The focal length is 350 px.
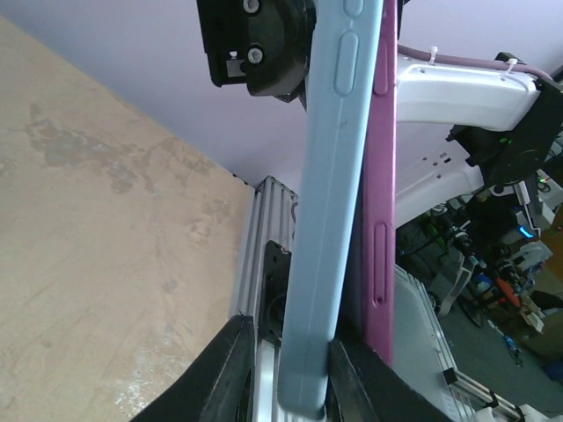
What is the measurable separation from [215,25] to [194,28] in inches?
20.36

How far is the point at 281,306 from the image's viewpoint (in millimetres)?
526

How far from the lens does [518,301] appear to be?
12.703ft

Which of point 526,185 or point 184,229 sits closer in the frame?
point 184,229

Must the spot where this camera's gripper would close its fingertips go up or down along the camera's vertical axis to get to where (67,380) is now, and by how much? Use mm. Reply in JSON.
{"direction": "down", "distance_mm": 111}

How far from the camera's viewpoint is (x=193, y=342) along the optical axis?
0.396 metres

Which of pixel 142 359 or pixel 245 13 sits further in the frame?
pixel 142 359

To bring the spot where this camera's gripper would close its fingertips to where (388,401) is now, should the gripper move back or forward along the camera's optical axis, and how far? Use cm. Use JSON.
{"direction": "back", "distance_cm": 4.2}

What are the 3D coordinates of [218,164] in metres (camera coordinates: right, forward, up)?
(-0.131, 0.701, 0.096)

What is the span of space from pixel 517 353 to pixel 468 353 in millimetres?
1350

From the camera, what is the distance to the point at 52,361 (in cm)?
29.3

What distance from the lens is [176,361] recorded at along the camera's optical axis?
36.8cm

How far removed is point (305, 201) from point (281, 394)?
0.146 ft

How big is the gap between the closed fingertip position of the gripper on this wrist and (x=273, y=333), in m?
0.417

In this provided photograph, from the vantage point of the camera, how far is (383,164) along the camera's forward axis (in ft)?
0.264

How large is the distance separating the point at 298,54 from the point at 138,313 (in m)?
0.349

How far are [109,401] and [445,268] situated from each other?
73.84 inches

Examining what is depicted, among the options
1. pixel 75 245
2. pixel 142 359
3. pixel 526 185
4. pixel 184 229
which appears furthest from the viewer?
pixel 526 185

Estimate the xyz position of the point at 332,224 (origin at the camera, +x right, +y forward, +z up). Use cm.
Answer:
(1.0, 6.9, -0.3)

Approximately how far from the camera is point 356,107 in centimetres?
6.9

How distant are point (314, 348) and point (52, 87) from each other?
1.986 ft

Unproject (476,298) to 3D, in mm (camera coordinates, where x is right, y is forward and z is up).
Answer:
(2274, 4003, -1015)

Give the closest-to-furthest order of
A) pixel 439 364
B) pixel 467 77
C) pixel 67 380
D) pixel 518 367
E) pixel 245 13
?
pixel 245 13
pixel 67 380
pixel 467 77
pixel 439 364
pixel 518 367

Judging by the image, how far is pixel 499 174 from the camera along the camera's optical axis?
15.45 inches

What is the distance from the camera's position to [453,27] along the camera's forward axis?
0.613 meters

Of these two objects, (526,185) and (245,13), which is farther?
(526,185)

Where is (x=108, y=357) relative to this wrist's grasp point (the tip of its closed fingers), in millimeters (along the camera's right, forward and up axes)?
(-168, 230, -105)
